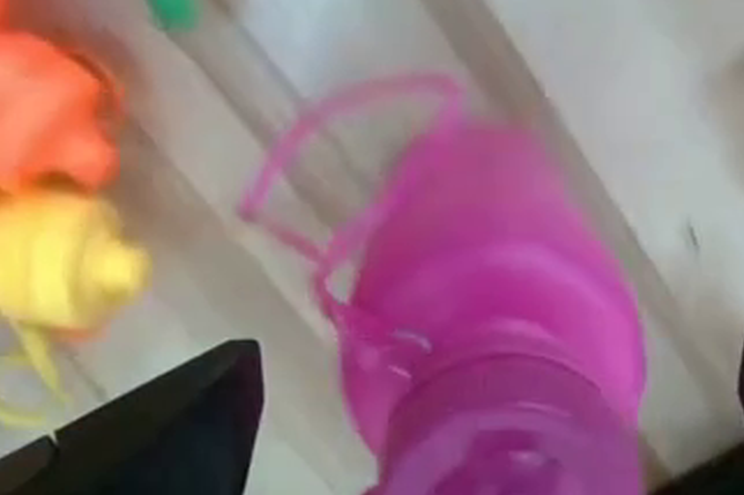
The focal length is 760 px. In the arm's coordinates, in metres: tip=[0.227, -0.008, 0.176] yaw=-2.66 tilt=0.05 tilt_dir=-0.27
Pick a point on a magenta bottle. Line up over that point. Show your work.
Magenta bottle: pixel (486, 320)
Spot straight below the gripper: (508, 252)
Error right in the picture ≈ -0.004 m
Error up in the picture ≈ -0.010 m
Picture right, in the arm's axes = (cos(yaw), sin(yaw)) = (cos(-2.66), sin(-2.66)) = (-0.886, -0.463)
Picture up, in the arm's axes = (-sin(yaw), cos(yaw)) = (0.463, -0.886)
Move = error right × picture right + error up × picture up = -0.004 × (-0.886, -0.463) + (-0.010) × (0.463, -0.886) = (-0.001, 0.011) m
Target = tip + move = (0.227, -0.008) + (-0.001, 0.011) = (0.226, 0.003) m
Length of the move = √((-0.001)² + 0.011²) = 0.011 m
Lined up before moving (within 0.02 m)? 0.011 < 0.02, so yes
